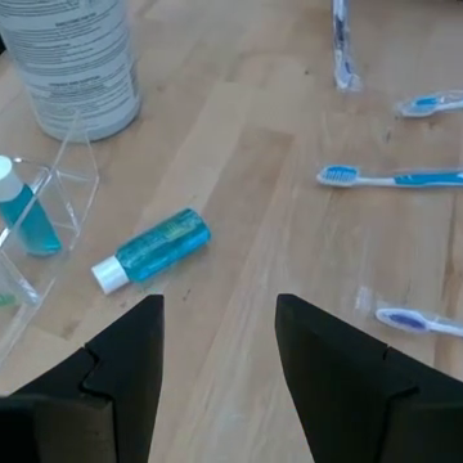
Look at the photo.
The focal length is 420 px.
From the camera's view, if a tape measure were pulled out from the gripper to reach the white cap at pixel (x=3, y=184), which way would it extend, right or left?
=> left
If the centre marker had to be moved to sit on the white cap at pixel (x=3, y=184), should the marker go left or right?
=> left
